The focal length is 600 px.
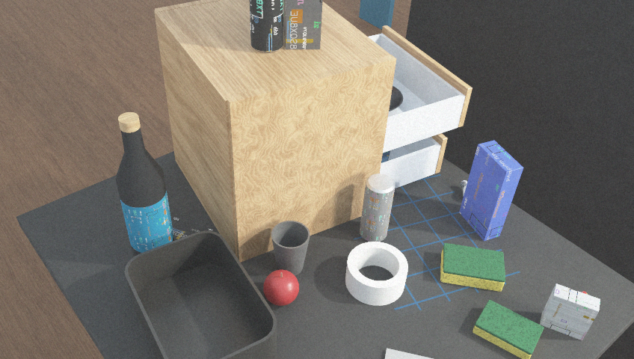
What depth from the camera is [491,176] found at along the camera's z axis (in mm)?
1085

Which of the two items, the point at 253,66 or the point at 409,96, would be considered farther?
the point at 409,96

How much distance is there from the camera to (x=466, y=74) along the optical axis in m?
1.564

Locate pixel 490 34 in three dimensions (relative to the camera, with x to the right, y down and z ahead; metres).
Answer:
(0.423, -0.352, 1.454)

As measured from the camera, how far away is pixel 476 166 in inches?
44.14

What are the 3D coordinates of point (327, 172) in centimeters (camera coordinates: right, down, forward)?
(1.8, -1.3, 106.2)

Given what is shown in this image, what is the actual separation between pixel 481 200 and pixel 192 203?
22.30 inches

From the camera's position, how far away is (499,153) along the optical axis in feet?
3.547

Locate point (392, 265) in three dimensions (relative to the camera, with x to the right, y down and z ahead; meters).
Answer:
(0.135, 0.155, 1.074)

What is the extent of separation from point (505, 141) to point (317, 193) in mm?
688

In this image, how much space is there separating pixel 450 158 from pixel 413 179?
0.517 m

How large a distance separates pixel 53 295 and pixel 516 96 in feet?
5.133

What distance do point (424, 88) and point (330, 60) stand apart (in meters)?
0.366

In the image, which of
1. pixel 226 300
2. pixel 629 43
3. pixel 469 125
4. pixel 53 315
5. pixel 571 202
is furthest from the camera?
pixel 53 315

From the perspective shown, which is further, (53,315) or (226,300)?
(53,315)

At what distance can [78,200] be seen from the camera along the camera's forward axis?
46.97 inches

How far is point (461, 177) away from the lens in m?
1.300

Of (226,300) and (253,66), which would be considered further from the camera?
(226,300)

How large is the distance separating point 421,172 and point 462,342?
0.394 meters

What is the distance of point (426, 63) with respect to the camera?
125.1 centimetres

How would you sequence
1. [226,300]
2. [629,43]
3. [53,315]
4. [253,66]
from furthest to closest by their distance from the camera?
1. [53,315]
2. [629,43]
3. [226,300]
4. [253,66]

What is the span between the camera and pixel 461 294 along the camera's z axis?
1056mm

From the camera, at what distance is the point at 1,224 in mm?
2203
